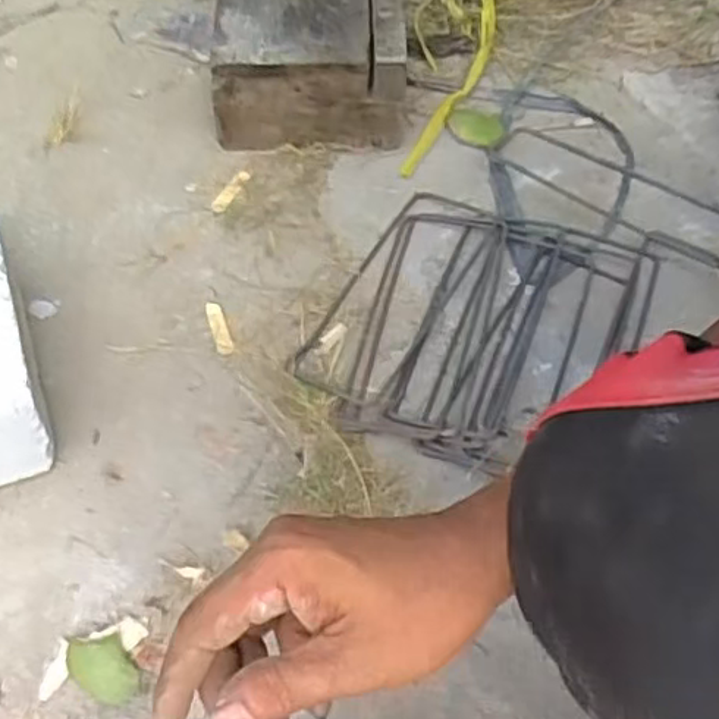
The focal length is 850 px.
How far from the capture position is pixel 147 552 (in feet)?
2.116

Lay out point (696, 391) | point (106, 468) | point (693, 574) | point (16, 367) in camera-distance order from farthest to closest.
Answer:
1. point (106, 468)
2. point (16, 367)
3. point (696, 391)
4. point (693, 574)

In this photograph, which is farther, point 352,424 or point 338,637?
point 352,424

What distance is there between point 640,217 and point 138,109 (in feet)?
1.762

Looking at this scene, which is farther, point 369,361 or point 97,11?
point 97,11

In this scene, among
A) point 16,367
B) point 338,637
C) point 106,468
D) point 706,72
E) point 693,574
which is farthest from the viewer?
point 706,72

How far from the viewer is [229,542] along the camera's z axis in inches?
25.19

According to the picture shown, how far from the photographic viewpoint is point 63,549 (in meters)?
0.646

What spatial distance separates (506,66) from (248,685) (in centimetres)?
77.2

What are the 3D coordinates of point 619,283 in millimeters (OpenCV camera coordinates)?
(233, -69, 766)

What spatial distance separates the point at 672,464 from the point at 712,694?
0.170ft

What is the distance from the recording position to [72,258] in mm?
796

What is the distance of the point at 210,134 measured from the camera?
2.905ft

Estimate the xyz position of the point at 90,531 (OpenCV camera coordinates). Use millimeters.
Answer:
(-205, 130, 653)

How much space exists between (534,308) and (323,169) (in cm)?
26.2

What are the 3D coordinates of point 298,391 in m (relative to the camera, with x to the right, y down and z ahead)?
(-0.051, 0.025, 0.705)

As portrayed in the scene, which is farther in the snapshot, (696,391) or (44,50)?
(44,50)

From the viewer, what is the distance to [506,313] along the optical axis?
0.754 m

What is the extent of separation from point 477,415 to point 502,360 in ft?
0.208

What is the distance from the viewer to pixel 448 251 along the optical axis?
79.9 centimetres

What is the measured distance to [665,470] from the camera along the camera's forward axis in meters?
0.219

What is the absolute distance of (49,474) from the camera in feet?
2.222

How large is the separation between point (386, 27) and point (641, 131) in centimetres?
29.8
